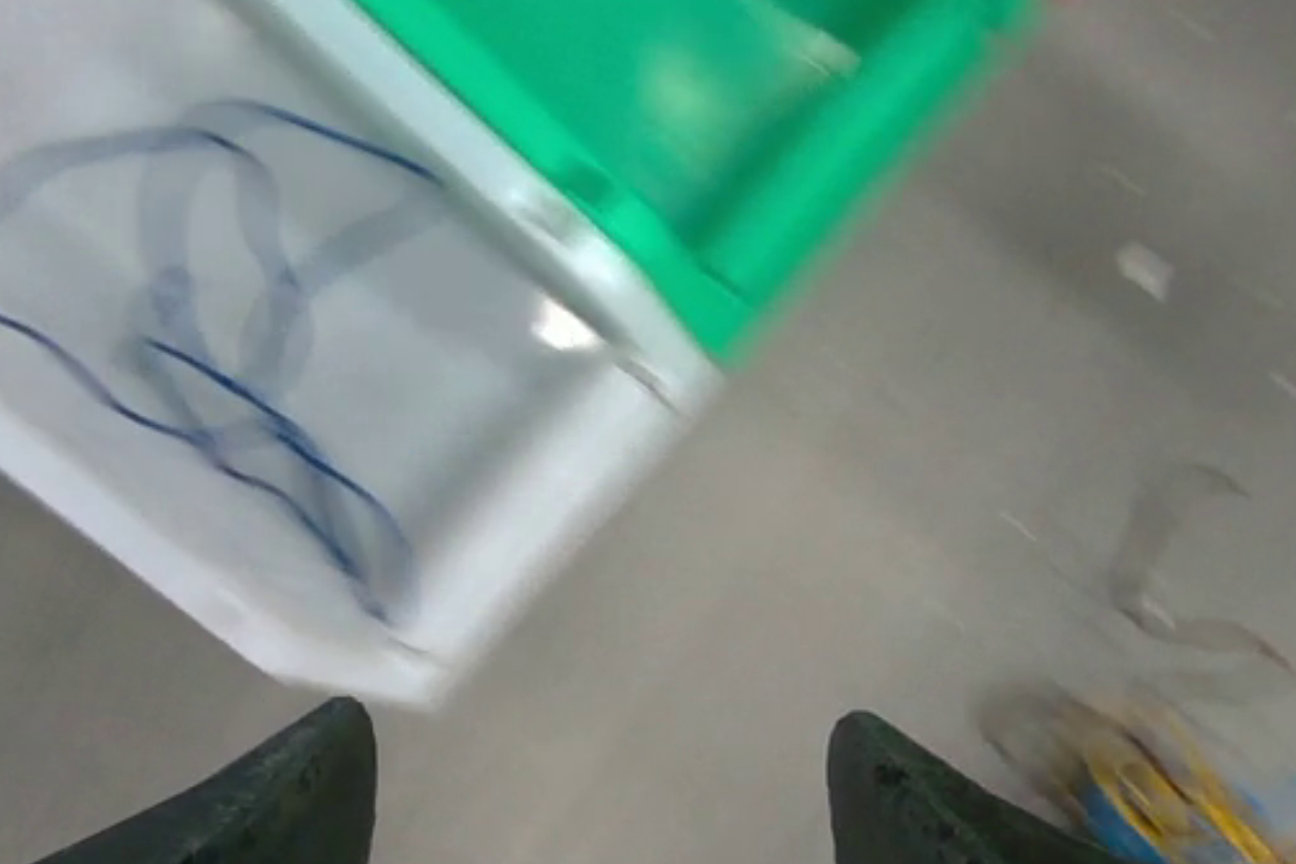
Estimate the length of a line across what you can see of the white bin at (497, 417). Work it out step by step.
Real span ≈ 11.7 cm
Edges: (46, 504), (388, 50)
Apparent span = sqrt((388 - 46)^2 + (504 - 50)^2) = 568 px
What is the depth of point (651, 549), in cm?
32.9
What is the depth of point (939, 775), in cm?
11.2
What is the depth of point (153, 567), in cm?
24.0
